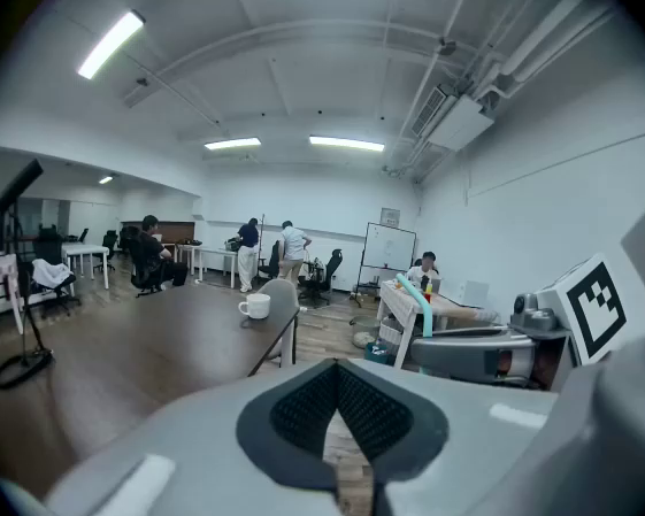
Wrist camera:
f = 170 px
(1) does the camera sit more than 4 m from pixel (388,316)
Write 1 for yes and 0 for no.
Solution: 0
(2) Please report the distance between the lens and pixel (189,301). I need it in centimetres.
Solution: About 74 cm.
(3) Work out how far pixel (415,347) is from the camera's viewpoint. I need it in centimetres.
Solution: About 13 cm.
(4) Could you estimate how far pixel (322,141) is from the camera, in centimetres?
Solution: About 258 cm.
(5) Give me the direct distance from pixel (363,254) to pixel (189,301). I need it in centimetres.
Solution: About 306 cm.
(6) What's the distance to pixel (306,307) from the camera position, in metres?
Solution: About 2.90 m.
